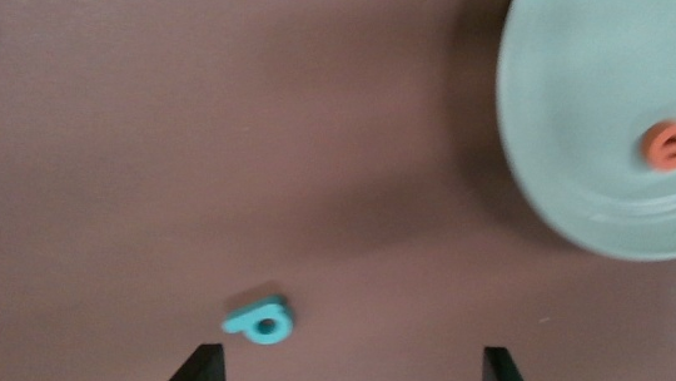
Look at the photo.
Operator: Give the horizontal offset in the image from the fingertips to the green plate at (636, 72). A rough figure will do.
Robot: It's 5in to the right.
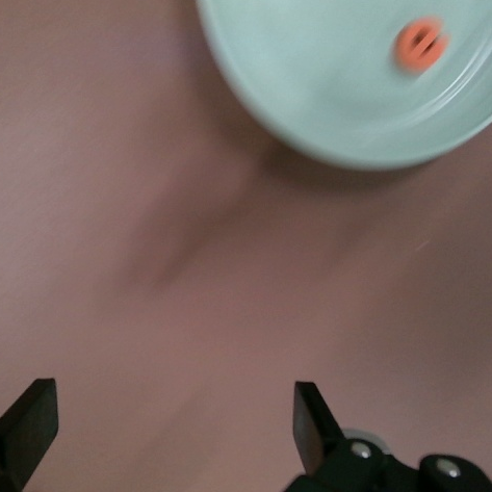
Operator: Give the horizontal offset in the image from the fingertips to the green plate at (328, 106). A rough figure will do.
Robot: It's 3in to the right.
